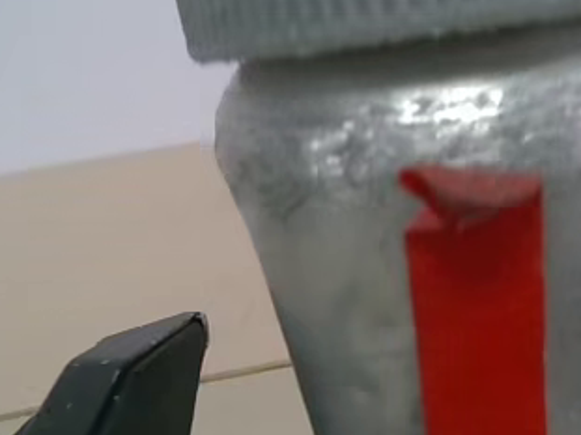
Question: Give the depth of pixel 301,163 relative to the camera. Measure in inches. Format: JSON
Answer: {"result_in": 2.4}

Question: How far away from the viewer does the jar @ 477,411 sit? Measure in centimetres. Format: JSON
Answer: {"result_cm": 5.8}

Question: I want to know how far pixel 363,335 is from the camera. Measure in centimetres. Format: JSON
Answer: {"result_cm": 6.2}

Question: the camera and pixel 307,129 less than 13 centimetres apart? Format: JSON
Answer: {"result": true}

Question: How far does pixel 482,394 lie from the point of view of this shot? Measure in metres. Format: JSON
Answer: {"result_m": 0.058}

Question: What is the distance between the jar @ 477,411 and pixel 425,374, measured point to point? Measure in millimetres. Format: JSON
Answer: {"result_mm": 5}

